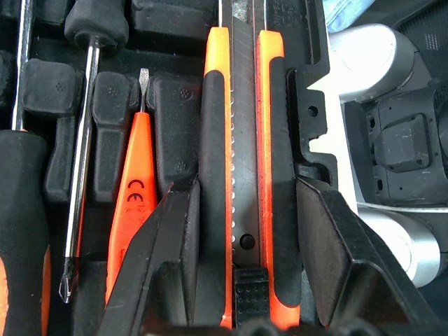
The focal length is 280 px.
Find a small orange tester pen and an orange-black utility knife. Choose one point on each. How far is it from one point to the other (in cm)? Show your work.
Small orange tester pen: at (134, 203), depth ≈ 9.6 cm
Orange-black utility knife: at (241, 176), depth ≈ 10.8 cm
Gap across the image ≈ 3.9 cm
Depth gap = 10.8 - 9.6 = 1.2 cm
Total distance = √(gap across the image² + depth gap²) = √(3.9² + 1.2²) = 4.1 cm
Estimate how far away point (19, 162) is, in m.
0.091
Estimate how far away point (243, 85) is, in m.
0.116
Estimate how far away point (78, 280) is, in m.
0.095
